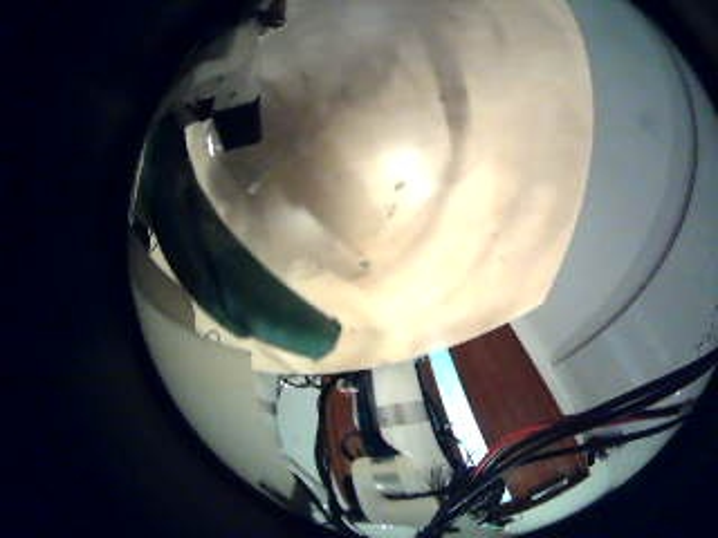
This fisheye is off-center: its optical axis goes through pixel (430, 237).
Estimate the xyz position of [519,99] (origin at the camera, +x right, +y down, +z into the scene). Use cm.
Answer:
(6.2, -9.7, 8.9)

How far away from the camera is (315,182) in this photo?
3.42 inches

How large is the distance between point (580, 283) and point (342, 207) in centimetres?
93.7

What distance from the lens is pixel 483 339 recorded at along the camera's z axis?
124.4 centimetres

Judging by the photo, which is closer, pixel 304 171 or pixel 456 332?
pixel 304 171

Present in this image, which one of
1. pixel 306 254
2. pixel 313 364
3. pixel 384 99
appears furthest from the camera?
pixel 313 364

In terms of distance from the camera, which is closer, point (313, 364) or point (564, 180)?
point (564, 180)

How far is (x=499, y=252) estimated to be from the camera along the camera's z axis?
0.539 ft

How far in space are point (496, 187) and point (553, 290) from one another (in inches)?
38.56

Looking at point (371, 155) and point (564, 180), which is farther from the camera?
point (564, 180)

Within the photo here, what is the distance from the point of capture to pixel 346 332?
6.88 inches

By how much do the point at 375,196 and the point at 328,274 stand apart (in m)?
0.08

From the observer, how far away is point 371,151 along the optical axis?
88 millimetres

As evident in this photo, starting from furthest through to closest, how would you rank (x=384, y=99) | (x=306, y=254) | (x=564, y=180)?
1. (x=564, y=180)
2. (x=306, y=254)
3. (x=384, y=99)

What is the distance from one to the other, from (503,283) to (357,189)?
0.19 meters

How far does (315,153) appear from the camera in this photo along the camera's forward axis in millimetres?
78

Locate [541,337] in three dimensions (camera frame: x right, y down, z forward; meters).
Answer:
(0.768, 0.701, 0.926)

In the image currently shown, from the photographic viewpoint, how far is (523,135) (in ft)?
0.34

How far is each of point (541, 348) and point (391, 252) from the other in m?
1.40

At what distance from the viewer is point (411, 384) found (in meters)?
0.26

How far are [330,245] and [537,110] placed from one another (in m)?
0.19

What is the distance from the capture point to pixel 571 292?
2.184ft

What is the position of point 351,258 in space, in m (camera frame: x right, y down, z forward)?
(-0.063, 0.017, 0.123)
